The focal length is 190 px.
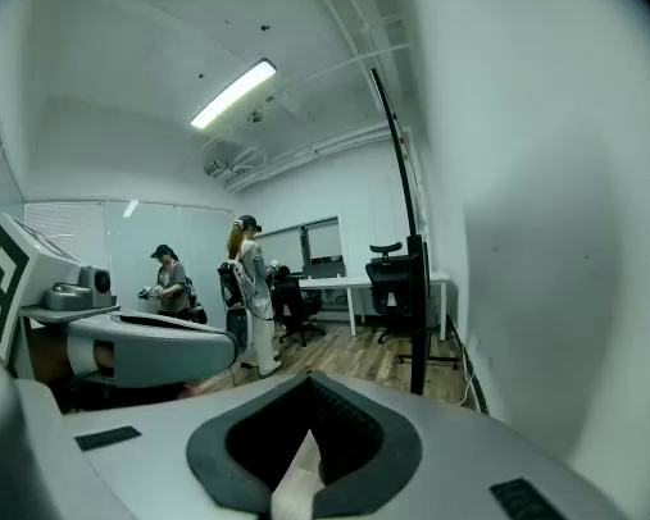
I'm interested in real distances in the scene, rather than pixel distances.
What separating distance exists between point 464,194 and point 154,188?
4.119 meters

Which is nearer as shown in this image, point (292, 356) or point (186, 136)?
point (292, 356)

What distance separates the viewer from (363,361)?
75.35 inches

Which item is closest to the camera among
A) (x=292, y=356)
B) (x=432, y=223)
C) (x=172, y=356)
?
(x=172, y=356)

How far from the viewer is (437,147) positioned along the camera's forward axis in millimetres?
2048

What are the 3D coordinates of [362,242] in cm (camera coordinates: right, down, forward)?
(60.0, -28.1, 311.5)

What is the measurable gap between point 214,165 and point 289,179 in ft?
4.935

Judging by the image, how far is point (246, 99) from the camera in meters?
2.036

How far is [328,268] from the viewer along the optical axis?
10.837 ft

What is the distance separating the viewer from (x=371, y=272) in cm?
221.9

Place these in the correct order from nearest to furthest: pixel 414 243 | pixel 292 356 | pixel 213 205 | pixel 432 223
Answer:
pixel 414 243 → pixel 292 356 → pixel 432 223 → pixel 213 205

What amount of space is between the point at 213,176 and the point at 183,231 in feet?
4.547

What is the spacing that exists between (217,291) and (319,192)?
8.762ft

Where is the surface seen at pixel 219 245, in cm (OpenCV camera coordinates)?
(-207.5, -31.6, 351.8)

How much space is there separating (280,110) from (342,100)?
3.344 feet

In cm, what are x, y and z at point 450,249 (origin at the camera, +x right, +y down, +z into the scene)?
(157.8, -15.3, 224.2)

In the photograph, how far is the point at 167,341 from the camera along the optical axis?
0.280ft

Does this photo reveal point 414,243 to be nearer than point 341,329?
Yes

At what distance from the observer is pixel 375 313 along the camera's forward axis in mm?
3076

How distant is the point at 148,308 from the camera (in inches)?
86.22

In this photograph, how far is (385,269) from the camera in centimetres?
217.5

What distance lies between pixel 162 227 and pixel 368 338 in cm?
362.9
